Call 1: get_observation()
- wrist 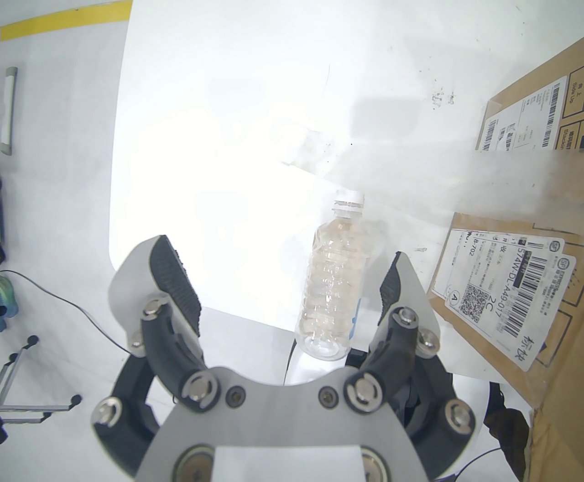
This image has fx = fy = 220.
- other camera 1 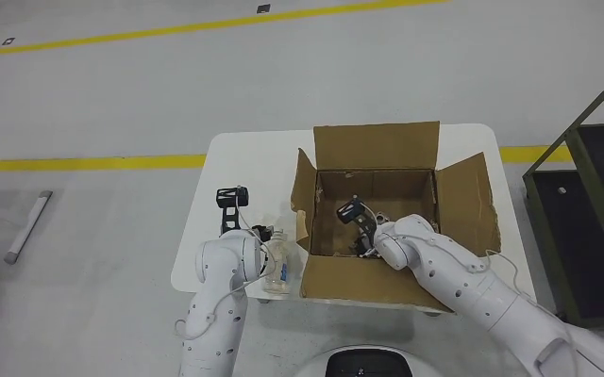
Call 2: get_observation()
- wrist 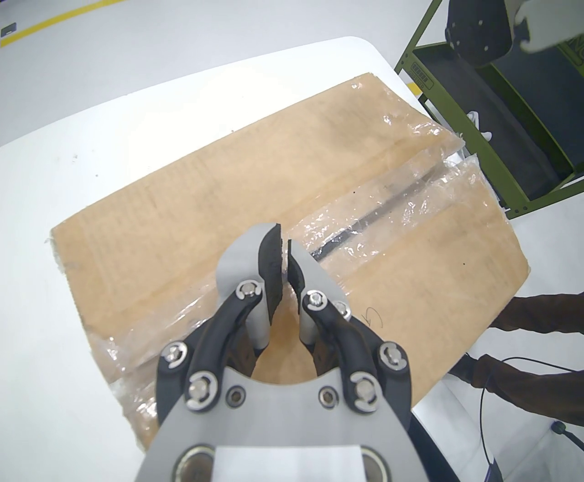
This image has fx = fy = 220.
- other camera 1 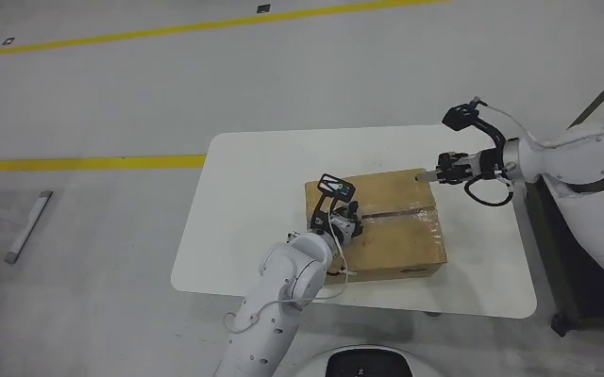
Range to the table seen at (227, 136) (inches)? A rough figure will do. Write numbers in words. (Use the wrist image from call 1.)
Eleven inches.
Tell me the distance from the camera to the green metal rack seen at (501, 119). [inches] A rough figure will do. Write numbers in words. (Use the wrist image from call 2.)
Twenty-nine inches.
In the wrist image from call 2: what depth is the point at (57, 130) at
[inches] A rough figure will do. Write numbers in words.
Thirteen inches.
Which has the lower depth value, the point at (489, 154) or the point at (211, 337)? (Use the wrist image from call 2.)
The point at (211, 337).
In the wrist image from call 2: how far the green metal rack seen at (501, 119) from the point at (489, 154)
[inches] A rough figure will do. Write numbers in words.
Ten inches.
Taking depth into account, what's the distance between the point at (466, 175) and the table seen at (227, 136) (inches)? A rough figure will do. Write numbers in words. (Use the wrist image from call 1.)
Eleven inches.
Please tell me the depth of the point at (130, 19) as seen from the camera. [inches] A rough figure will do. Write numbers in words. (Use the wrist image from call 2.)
Forty-seven inches.
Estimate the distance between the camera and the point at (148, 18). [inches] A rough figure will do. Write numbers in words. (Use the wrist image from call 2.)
Forty-seven inches.
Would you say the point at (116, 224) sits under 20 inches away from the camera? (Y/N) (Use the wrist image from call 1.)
Y.
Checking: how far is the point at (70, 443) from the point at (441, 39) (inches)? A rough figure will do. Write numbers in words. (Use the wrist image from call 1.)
One hundred nine inches.
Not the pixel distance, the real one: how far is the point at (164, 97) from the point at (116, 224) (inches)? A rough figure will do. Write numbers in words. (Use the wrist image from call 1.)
Eight inches.
